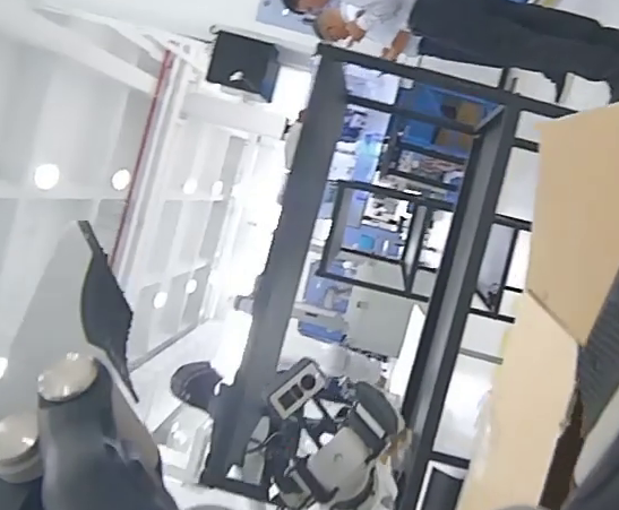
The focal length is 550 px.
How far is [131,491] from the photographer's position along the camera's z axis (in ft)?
0.251

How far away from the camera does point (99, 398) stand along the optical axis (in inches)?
3.38

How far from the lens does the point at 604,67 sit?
191.5 centimetres

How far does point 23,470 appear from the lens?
85mm
